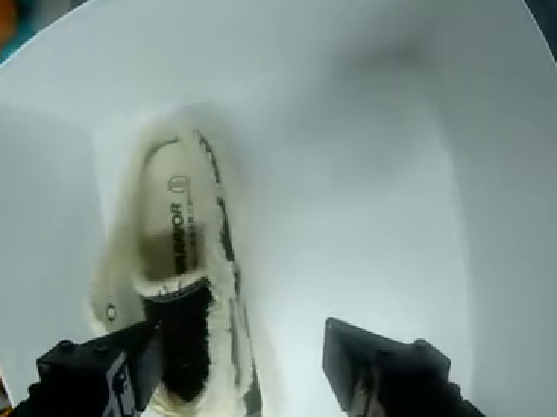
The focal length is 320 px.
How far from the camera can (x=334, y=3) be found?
0.516 feet

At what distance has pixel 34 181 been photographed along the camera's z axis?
6.76 inches

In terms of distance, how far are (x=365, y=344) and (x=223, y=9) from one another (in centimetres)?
16.4

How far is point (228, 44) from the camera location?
7.13 inches

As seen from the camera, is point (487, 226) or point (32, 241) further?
point (487, 226)

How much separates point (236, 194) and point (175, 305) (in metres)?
0.091

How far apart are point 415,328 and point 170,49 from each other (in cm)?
25.9

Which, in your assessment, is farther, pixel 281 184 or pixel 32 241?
pixel 281 184

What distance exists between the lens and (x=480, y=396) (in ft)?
0.628

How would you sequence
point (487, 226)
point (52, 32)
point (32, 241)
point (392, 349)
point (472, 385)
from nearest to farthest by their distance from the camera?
point (392, 349) → point (52, 32) → point (32, 241) → point (487, 226) → point (472, 385)

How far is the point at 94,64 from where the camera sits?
0.504ft

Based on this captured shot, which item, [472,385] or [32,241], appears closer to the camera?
[32,241]

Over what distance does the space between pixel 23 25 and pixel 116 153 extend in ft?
5.355

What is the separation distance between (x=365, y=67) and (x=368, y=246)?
13.6cm

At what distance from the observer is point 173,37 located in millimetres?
156

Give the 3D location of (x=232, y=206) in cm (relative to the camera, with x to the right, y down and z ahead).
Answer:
(-3.0, -0.1, 21.0)

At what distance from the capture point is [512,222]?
154 millimetres

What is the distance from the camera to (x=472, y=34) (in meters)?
0.139

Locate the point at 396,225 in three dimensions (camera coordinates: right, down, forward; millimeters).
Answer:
(87, 12, 225)

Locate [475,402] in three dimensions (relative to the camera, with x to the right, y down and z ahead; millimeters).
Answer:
(175, 163, 199)

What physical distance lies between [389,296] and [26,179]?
270mm

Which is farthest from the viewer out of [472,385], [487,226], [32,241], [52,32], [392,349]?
[472,385]

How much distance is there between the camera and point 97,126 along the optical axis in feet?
0.804
